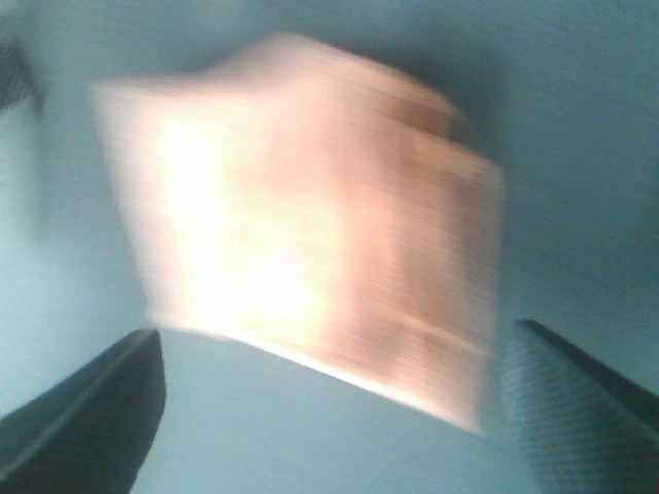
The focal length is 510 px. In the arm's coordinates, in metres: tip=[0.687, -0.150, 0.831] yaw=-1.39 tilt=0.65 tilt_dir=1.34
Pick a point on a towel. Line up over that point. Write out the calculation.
Towel: at (309, 225)
Going straight down, the gripper lands at: (459, 291)
Error right in the image ≈ -0.070 m
Error up in the image ≈ 0.019 m
Image right, in the arm's axes = (cos(yaw), sin(yaw)) = (cos(-1.39), sin(-1.39)) = (0.180, -0.984)
Image up, in the arm's axes = (-sin(yaw), cos(yaw)) = (0.984, 0.180)
Move = error right * image right + error up * image up = -0.070 * (0.180, -0.984) + 0.019 * (0.984, 0.180) = (0.006, 0.072) m
Goal = tip + move = (0.687, -0.150) + (0.006, 0.072) = (0.693, -0.078) m
Distance to move = sqrt(0.006^2 + 0.072^2) = 0.072 m
Already lined up (within 0.02 m)? 0.072 >= 0.02, so no
